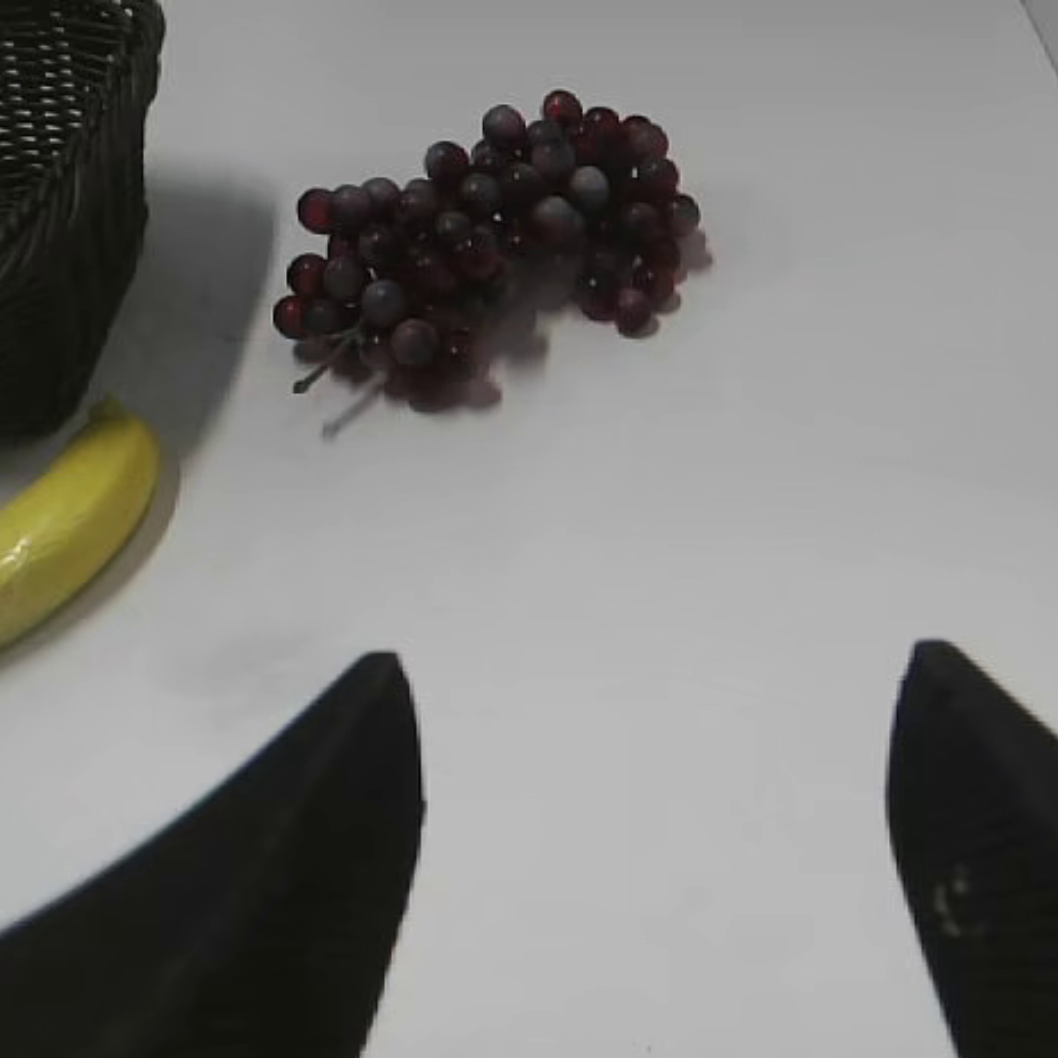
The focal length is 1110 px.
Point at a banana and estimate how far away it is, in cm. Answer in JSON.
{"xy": [32, 549], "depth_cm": 35.6}
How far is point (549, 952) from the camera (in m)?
0.317
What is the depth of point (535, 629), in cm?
38.1
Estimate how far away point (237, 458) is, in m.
0.423
